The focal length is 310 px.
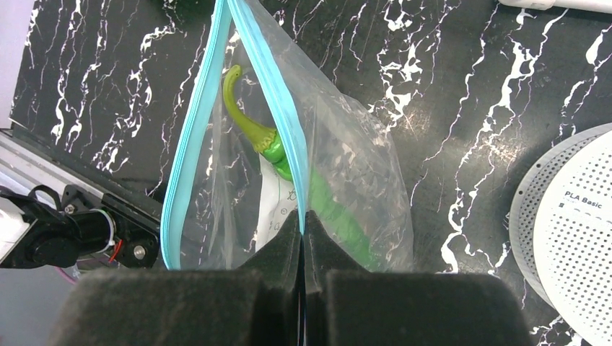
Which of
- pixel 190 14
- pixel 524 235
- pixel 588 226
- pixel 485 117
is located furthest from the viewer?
pixel 190 14

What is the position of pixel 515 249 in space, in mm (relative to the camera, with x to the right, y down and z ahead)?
(204, 72, 302)

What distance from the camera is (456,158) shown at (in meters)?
0.33

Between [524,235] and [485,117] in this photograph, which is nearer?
[524,235]

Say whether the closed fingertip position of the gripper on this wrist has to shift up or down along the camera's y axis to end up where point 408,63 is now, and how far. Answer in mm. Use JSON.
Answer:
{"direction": "up", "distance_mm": 141}

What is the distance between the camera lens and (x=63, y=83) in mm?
497

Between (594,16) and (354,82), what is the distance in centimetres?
22.4

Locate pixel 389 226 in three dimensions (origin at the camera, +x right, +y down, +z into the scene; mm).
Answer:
(90, 55, 341)

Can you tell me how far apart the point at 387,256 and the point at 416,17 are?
0.848 ft

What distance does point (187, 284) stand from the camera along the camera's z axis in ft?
0.11

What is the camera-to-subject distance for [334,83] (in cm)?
36.1

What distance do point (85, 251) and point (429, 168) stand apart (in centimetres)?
44.8

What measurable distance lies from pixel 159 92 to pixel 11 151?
33.9cm

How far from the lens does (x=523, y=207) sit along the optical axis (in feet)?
0.93

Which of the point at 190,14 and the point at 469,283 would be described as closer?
the point at 469,283

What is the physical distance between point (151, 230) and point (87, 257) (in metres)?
0.14

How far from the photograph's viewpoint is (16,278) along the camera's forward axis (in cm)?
54.8

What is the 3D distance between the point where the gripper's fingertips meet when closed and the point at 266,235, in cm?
25.8

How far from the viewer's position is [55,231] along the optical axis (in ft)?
1.20

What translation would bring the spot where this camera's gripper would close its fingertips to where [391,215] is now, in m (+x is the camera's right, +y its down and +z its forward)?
(0.094, 0.023, 0.192)

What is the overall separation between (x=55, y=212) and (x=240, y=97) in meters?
0.27

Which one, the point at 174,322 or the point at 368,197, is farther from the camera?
the point at 368,197

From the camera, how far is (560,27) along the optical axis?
0.29m

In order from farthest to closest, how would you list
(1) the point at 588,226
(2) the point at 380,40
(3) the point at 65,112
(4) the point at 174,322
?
(3) the point at 65,112 > (2) the point at 380,40 > (1) the point at 588,226 > (4) the point at 174,322

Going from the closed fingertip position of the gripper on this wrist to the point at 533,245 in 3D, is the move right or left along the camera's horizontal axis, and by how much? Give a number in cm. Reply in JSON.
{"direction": "right", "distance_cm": 18.5}

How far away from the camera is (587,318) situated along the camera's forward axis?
0.24 metres

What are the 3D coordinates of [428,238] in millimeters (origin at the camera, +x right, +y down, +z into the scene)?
(131, 68, 336)
